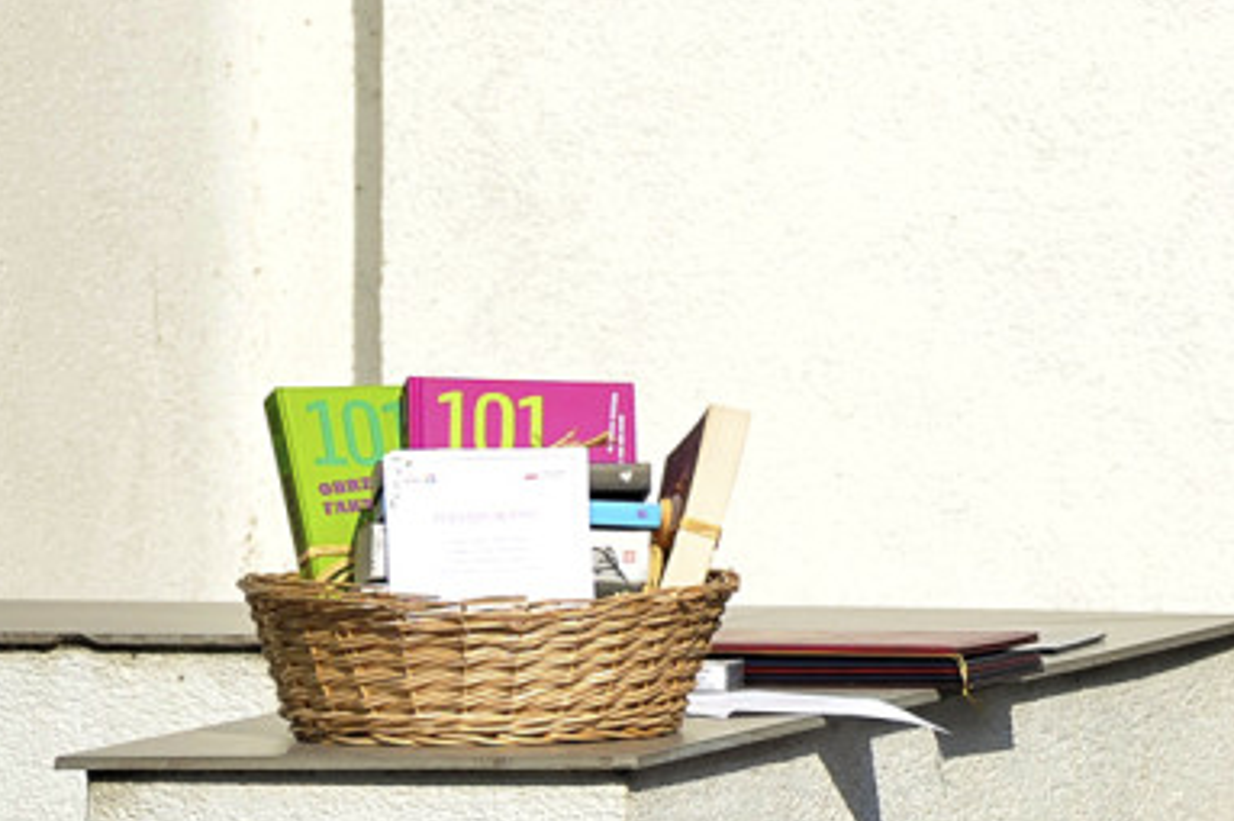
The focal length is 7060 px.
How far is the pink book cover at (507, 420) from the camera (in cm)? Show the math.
Edges: (404, 417), (636, 424)
Real size: about 19.3 cm
Apparent size = sqrt((636 - 404)^2 + (424 - 417)^2) = 232 px
Distance from the camera = focal length * real size / apparent size = 7060 * 19.3 / 232 = 587.3 cm
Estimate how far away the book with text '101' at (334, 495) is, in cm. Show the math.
Edges: (332, 386), (332, 581)
Real size: about 15.8 cm
Apparent size = 581 - 386 = 195 px
Distance from the camera = focal length * real size / apparent size = 7060 * 15.8 / 195 = 572.0 cm
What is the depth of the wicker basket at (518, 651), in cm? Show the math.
Edges: (241, 589), (737, 589)
Real size: about 37.7 cm
Apparent size = 737 - 241 = 496 px
Distance from the camera = focal length * real size / apparent size = 7060 * 37.7 / 496 = 536.6 cm
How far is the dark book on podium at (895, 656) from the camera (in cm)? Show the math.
Edges: (711, 659), (1042, 659)
Real size: about 30.1 cm
Apparent size = 1042 - 711 = 331 px
Distance from the camera = focal length * real size / apparent size = 7060 * 30.1 / 331 = 642.0 cm
